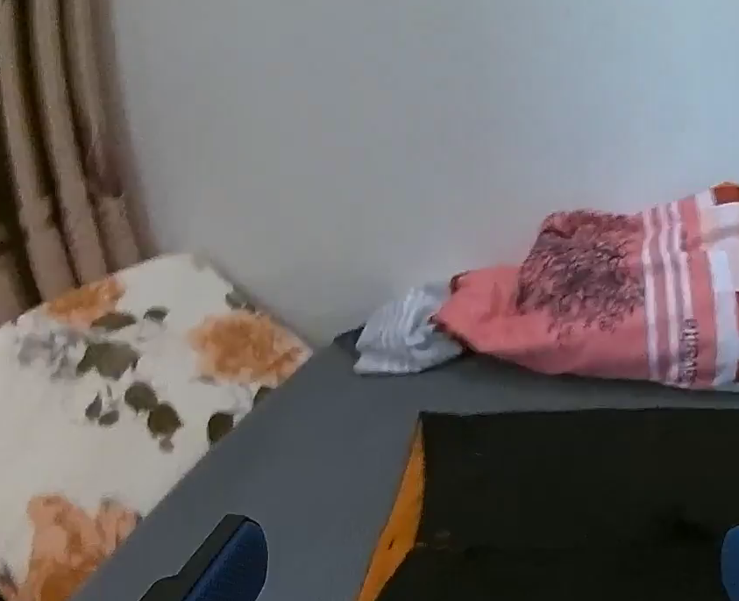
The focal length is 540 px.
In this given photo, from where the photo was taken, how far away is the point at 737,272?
0.48 metres

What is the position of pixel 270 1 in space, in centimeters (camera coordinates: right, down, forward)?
(-18.4, -48.3, 77.7)

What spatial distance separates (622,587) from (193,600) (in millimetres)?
334

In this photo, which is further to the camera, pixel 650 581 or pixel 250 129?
pixel 250 129

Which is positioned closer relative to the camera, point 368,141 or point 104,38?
point 368,141

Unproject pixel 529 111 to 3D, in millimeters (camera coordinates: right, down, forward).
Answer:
(202, -257, 672)

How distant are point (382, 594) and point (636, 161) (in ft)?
1.94

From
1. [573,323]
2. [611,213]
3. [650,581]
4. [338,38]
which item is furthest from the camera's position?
[338,38]

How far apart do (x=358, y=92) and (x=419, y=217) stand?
21.3cm

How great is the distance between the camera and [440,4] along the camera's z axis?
2.196 ft

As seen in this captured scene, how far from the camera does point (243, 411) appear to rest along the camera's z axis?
2.320 feet

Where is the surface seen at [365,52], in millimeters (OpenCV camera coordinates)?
(-21, -366, 743)

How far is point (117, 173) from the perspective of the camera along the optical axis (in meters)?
1.00

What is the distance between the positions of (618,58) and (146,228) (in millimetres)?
929

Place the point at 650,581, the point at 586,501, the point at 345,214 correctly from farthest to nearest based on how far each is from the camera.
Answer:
the point at 345,214 → the point at 586,501 → the point at 650,581

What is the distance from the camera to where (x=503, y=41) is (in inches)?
25.67

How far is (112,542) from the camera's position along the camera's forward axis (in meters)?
0.50

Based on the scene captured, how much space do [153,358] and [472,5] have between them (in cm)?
63.8

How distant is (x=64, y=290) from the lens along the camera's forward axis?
88.9cm

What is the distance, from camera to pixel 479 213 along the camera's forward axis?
755mm

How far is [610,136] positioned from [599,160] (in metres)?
0.04

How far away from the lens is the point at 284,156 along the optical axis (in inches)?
34.13

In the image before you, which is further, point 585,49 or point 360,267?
point 360,267
